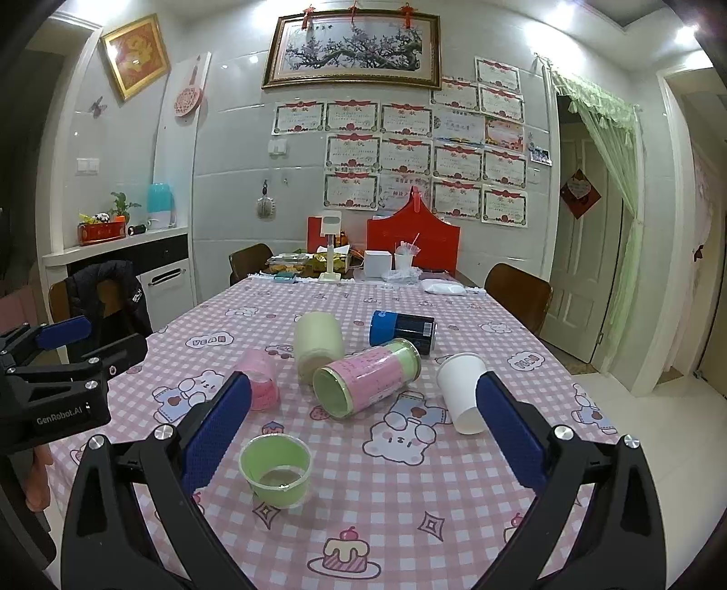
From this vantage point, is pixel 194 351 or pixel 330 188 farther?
pixel 330 188

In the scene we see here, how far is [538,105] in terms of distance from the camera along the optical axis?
1.109 metres

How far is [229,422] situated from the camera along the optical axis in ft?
0.292

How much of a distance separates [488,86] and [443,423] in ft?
5.408

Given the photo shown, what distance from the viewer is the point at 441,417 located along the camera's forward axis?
1.063ft

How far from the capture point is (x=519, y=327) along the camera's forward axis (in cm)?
60.9

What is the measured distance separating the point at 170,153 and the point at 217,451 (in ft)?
6.237

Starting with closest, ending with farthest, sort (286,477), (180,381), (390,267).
(286,477) < (180,381) < (390,267)

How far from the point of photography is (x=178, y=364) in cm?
38.3

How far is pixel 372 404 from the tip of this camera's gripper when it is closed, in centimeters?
22.2

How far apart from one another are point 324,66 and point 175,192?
1.137 metres

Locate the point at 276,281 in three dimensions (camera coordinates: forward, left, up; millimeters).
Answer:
(872, 278, 45)

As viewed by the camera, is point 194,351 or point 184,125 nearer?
point 194,351

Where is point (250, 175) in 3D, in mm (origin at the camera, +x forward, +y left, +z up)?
(1343, 610, 650)

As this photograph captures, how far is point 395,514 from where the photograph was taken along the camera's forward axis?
18.9cm

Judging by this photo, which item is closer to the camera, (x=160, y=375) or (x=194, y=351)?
(x=160, y=375)

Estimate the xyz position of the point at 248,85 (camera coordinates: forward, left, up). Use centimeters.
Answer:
(117.9, 66.0, 121.4)

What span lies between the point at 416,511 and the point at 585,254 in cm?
240.7

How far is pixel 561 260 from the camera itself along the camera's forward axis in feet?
6.486

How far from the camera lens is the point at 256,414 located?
12.15 inches

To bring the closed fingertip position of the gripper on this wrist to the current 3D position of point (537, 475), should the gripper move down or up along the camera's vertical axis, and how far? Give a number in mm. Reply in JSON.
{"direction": "down", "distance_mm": 17}

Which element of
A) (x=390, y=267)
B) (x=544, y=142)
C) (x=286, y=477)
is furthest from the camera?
(x=544, y=142)

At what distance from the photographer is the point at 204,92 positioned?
3.885ft

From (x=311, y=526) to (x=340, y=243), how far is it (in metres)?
1.201

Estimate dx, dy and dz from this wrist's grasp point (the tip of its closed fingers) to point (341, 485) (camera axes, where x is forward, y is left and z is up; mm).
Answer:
(91, 21, -144)

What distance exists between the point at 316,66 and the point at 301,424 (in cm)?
163.2

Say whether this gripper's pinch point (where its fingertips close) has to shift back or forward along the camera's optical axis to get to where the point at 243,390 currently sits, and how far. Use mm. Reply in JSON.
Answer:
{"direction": "back", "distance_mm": 26}
